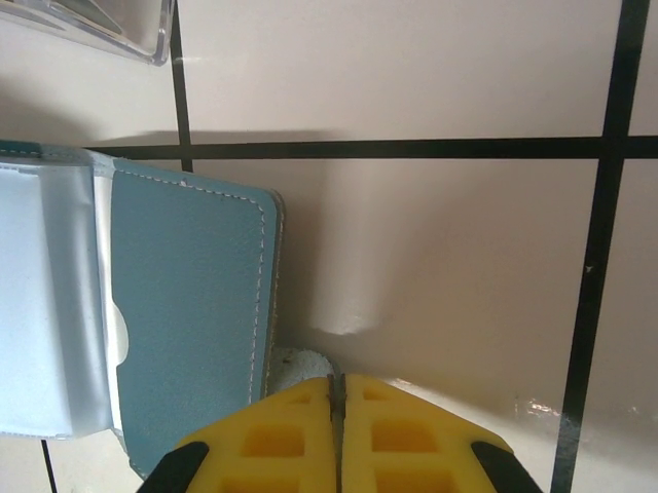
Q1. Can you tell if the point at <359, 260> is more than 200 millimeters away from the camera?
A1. No.

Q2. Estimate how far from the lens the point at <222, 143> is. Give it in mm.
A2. Around 106 millimeters.

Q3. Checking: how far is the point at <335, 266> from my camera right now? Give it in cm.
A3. Around 10.1 centimeters.

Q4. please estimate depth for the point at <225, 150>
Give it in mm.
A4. Around 106 millimeters.

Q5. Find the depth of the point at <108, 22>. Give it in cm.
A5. Around 9.7 centimeters.

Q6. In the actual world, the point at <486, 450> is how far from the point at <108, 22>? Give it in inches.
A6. Around 4.7 inches.

